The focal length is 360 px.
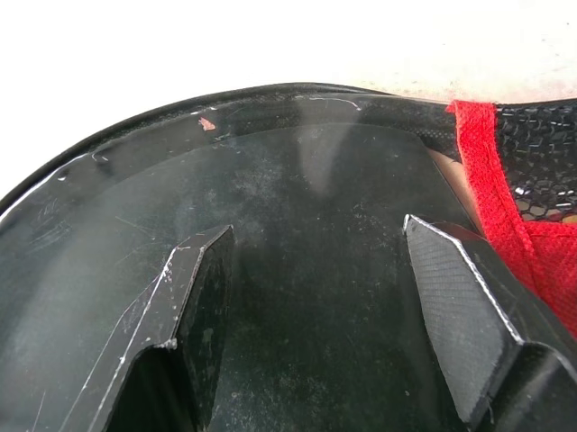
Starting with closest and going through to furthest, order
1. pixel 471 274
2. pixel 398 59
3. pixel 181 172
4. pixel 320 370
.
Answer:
pixel 471 274 → pixel 320 370 → pixel 181 172 → pixel 398 59

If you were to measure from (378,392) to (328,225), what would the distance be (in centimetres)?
4.5

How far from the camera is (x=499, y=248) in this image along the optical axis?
96 millimetres

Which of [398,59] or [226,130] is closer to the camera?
[226,130]

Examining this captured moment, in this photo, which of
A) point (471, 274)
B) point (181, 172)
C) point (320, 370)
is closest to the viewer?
point (471, 274)

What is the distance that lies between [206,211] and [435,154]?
0.074m

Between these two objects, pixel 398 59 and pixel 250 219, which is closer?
pixel 250 219

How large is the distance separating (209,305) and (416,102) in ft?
0.288

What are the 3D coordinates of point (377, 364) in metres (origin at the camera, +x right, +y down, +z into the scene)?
(0.021, 0.035, 0.084)

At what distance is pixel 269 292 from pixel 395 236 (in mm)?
38

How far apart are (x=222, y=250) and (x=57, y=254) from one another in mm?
52

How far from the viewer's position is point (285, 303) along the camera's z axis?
0.307ft

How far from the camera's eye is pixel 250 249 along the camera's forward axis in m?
0.101

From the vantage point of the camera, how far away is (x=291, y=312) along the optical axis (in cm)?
9.2

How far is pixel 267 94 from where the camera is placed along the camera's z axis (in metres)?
0.117

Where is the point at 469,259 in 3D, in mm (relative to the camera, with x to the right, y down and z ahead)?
(33, 7, 65)

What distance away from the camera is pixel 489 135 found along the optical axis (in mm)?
107

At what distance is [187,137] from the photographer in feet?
0.376

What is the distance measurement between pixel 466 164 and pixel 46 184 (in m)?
0.130

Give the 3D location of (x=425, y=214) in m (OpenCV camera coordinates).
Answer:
(0.040, -0.001, 0.104)

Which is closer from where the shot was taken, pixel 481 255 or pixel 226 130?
pixel 481 255

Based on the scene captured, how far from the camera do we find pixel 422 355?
84mm

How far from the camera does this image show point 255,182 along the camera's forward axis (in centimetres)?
11.0
